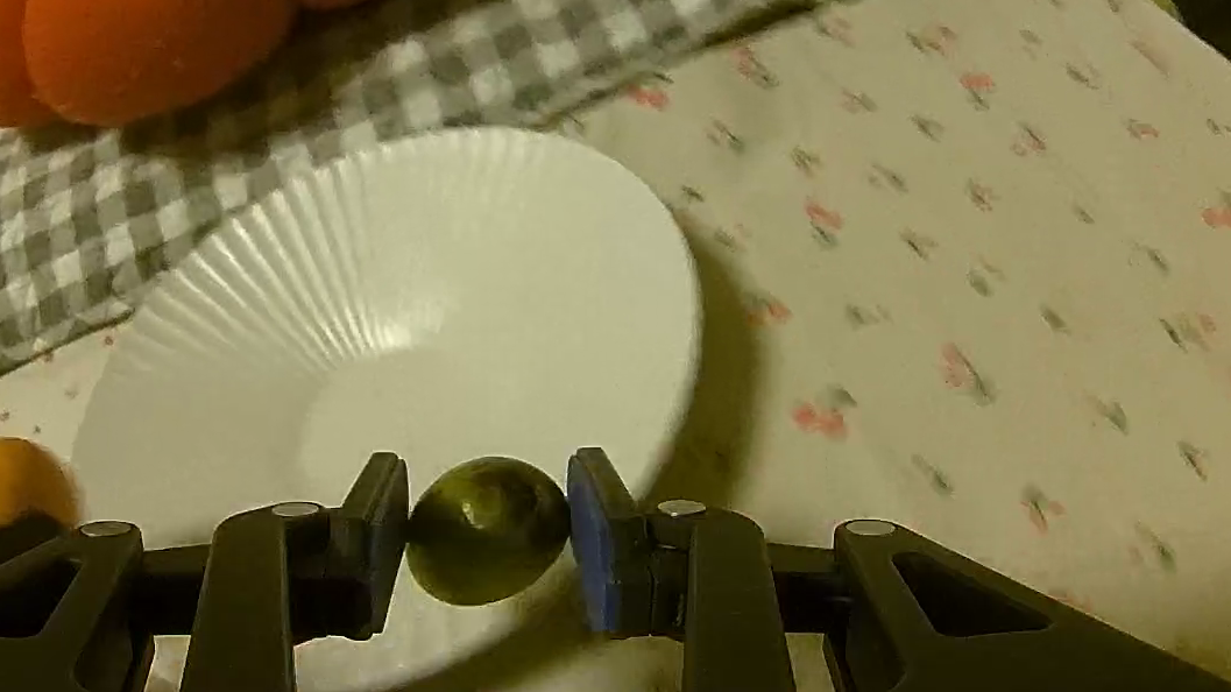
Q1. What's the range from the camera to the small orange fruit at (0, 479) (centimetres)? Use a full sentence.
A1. The distance from the camera to the small orange fruit at (0, 479) is 17.5 cm.

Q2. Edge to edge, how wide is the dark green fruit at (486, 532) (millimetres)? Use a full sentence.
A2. For the dark green fruit at (486, 532), the width is 26 mm.

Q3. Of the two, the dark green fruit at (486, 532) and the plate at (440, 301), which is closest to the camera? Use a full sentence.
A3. Looking at the dark green fruit at (486, 532) and the plate at (440, 301), the camera sits closer to the dark green fruit.

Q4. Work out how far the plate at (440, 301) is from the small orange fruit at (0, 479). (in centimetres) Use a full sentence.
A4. The distance from the plate at (440, 301) to the small orange fruit at (0, 479) is 16.2 cm.

